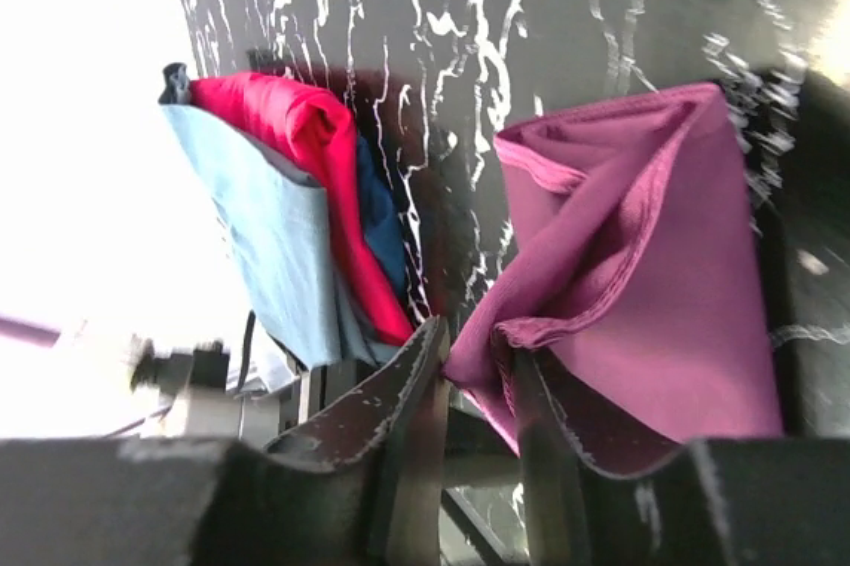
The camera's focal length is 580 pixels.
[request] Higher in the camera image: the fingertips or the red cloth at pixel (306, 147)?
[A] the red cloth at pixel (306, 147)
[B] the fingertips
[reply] A
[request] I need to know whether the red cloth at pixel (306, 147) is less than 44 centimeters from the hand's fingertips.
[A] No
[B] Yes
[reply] B
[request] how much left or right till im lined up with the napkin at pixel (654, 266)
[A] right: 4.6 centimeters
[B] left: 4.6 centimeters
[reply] A
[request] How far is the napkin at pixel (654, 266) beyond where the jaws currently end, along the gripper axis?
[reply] 1.1 centimeters
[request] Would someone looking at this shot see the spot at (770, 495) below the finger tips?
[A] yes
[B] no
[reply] A
